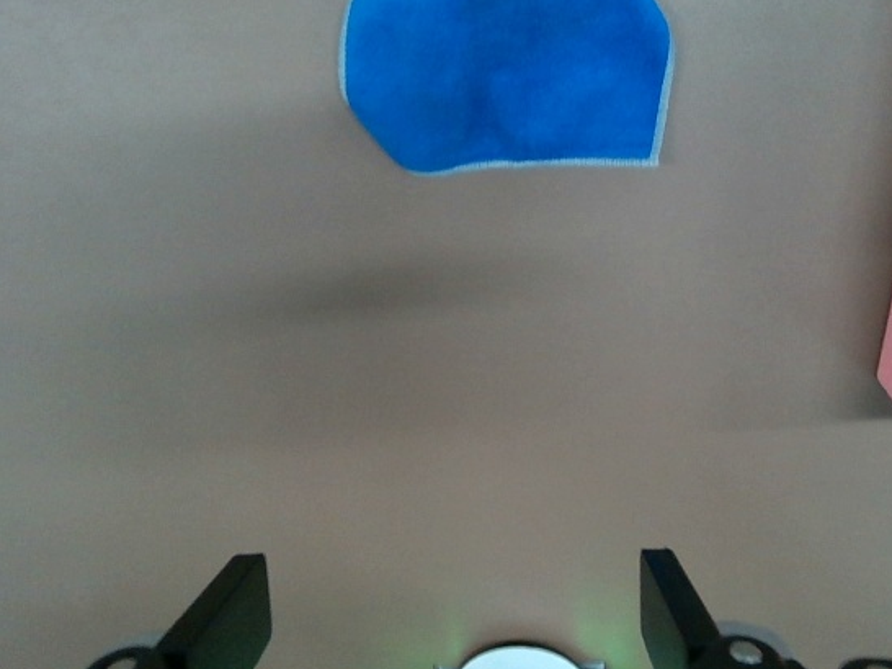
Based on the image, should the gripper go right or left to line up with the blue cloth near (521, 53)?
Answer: right
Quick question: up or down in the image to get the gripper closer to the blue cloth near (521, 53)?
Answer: up
